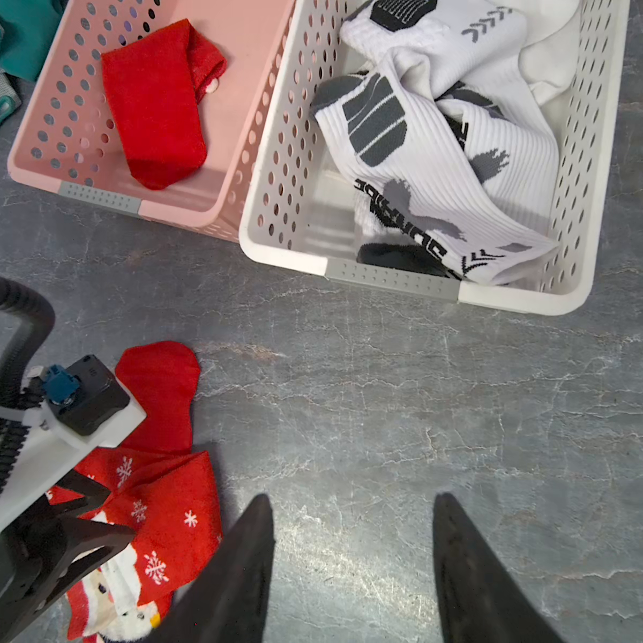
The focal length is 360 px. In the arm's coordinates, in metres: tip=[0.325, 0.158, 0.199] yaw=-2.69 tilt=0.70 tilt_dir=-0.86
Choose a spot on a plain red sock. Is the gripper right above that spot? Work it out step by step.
Plain red sock: at (161, 389)
Spot straight below the gripper: (402, 437)
Gap right in the image ≈ -0.212 m
Gap up in the image ≈ 0.032 m
Image right, in the arm's axes = (cos(yaw), sin(yaw)) = (cos(-2.69), sin(-2.69)) = (-0.900, -0.436)
Image up, in the arm's axes = (-sin(yaw), cos(yaw)) = (0.436, -0.900)
Move = gap right · image right + gap up · image up = -0.212 · (-0.900, -0.436) + 0.032 · (0.436, -0.900) = (0.205, 0.064) m
New position = tip + move = (0.325, 0.158) + (0.205, 0.064) = (0.530, 0.222) m
Length of the move = √(0.205² + 0.064²) = 0.215 m
Lined up (within 0.02 m)? 0.215 ≥ 0.02, so no
